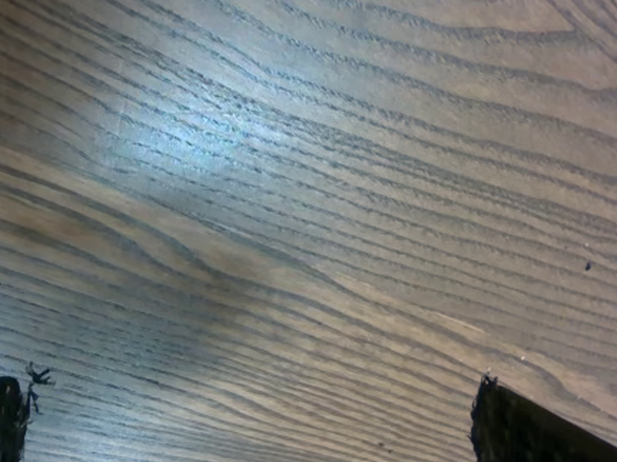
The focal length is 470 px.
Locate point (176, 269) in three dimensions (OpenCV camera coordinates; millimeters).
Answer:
(-42, 12, 144)

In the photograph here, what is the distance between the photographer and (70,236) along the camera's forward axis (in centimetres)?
12.8

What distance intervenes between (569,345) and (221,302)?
17.9cm

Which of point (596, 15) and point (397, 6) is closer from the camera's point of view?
point (397, 6)

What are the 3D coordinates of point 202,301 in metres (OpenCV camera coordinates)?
(-0.035, 0.023, 0.150)

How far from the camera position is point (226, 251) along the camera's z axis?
149mm

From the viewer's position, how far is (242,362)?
163 mm

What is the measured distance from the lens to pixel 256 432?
173 millimetres

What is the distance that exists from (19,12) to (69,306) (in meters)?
0.081

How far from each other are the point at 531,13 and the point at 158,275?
0.160 metres

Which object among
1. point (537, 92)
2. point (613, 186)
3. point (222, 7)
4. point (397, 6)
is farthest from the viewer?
point (613, 186)

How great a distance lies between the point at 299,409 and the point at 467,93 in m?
0.132

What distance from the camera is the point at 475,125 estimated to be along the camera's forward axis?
17.9cm

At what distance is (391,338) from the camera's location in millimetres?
189

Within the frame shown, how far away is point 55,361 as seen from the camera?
0.134 metres

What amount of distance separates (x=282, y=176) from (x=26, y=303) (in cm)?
8.7

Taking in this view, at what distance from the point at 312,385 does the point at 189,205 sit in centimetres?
8.6

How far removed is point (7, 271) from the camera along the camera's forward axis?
0.401 feet

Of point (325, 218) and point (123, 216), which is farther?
point (325, 218)

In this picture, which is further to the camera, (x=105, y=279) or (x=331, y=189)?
(x=331, y=189)

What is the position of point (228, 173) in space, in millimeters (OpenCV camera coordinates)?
(-25, -18, 143)

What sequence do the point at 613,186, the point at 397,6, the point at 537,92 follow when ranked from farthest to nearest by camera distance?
the point at 613,186 → the point at 537,92 → the point at 397,6

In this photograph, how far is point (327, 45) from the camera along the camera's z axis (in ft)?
0.480
